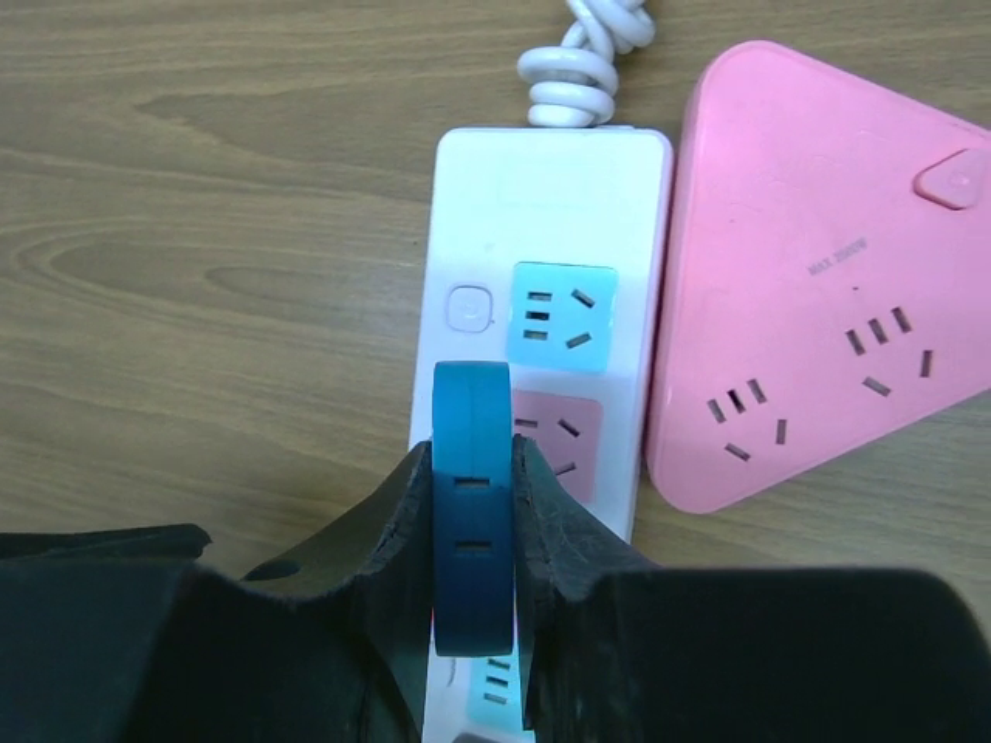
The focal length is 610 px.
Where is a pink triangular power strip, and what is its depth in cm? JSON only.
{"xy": [827, 305], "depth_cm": 16.9}
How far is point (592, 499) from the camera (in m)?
0.194
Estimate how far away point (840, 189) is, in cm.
16.3
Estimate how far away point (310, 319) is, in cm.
25.6
